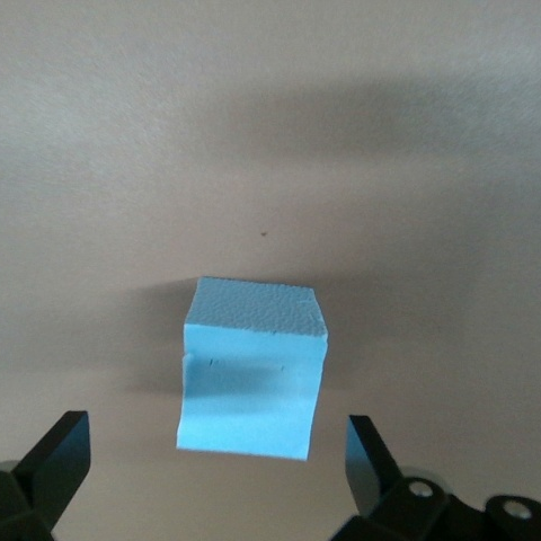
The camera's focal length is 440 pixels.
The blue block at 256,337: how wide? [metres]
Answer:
About 0.055 metres
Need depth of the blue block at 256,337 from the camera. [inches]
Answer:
About 6.7 inches
